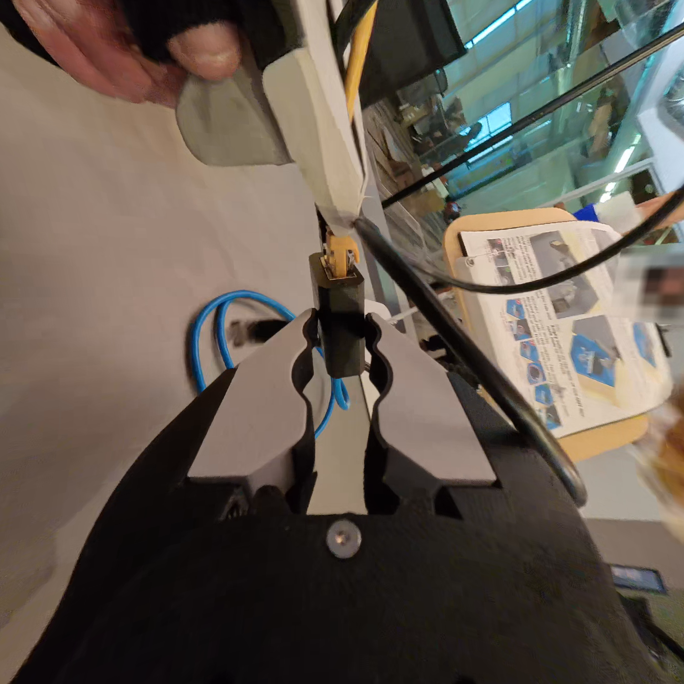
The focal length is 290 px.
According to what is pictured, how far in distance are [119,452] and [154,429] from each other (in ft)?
0.072

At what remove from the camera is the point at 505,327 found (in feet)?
1.214

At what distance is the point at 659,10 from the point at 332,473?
404.9cm

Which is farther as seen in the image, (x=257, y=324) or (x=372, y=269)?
(x=372, y=269)

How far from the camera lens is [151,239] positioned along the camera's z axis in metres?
0.220

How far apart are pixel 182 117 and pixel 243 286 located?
0.187 m

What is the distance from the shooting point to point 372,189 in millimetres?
711

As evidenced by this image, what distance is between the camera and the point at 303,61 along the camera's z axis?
0.256 feet

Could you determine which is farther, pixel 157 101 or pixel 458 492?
pixel 157 101

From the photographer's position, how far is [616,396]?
0.382 m

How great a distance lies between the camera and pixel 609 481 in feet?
11.560

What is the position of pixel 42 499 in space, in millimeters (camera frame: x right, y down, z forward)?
(-146, 77, 140)

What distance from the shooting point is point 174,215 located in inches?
9.50

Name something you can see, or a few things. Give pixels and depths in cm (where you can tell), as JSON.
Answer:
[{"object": "blue cord", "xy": [220, 322]}, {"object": "yellow plug", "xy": [337, 263], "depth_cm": 12.2}, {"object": "dark plug", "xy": [255, 329], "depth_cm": 28.1}, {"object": "small black switch", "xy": [340, 333], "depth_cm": 12.9}]

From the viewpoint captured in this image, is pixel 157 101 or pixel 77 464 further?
pixel 77 464

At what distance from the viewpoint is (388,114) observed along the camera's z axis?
14.807 feet

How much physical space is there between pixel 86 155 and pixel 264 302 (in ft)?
0.543

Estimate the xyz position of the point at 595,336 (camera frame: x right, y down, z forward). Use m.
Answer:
(0.350, -0.007, 0.396)
